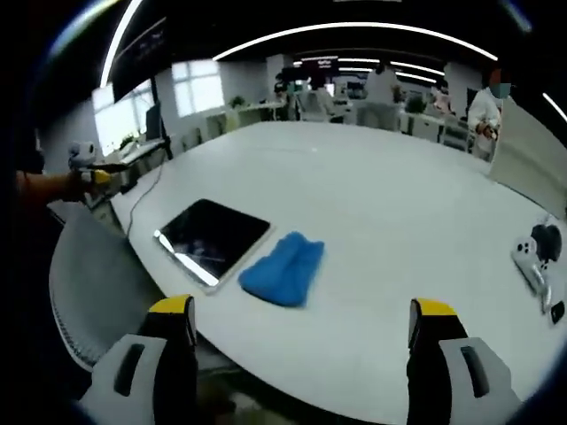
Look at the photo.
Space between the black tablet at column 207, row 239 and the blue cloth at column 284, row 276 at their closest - 3.2 centimeters
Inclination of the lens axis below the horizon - 36°
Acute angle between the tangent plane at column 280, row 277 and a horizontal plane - 10°
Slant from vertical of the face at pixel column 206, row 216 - 90°
